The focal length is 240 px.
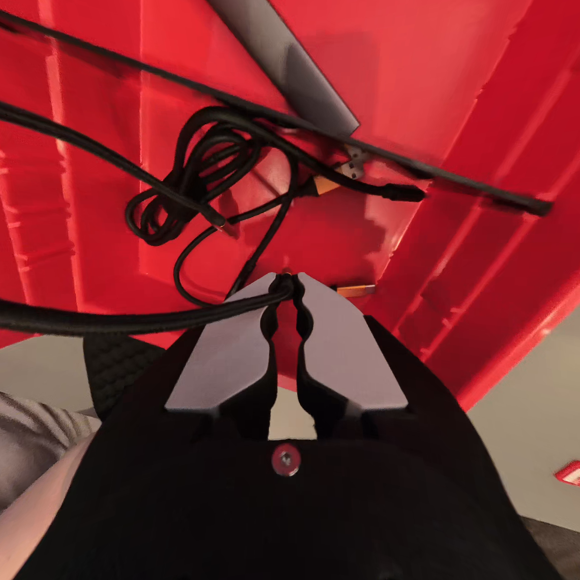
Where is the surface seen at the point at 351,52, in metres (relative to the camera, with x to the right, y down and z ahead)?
(0.032, -0.123, 0.126)

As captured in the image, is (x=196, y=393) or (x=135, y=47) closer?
(x=196, y=393)

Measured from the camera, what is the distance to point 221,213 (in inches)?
6.80

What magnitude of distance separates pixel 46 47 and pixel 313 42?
0.388 feet

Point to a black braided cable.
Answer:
[131,320]

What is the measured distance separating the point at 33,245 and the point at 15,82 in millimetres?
69

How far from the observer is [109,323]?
6.0 cm

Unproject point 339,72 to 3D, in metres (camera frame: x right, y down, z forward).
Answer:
(0.027, -0.116, 0.130)

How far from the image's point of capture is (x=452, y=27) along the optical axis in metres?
0.117

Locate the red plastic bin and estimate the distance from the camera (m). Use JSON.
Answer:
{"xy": [470, 103], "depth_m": 0.128}

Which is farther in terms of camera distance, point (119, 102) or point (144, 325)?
point (119, 102)

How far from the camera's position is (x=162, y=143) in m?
0.157

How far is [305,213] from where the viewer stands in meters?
0.165

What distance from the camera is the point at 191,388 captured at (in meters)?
0.069

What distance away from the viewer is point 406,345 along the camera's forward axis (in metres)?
0.128

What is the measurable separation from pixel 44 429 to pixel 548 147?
1.847ft

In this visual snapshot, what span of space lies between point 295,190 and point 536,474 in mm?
412

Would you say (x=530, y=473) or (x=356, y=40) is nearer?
(x=356, y=40)

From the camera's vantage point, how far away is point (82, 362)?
0.270 metres
